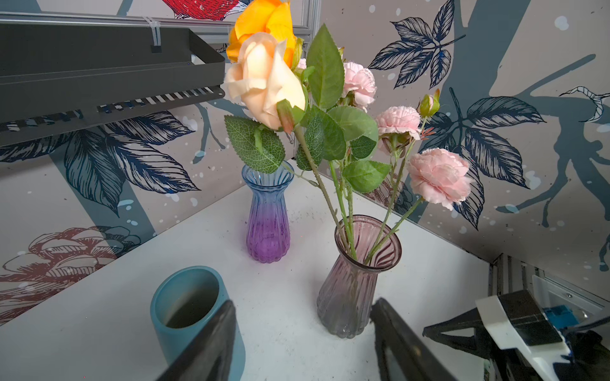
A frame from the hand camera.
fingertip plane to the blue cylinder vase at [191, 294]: 12 centimetres.
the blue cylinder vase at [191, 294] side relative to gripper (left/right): Left.
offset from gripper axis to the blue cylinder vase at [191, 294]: Left by 14 centimetres / down by 14 centimetres.
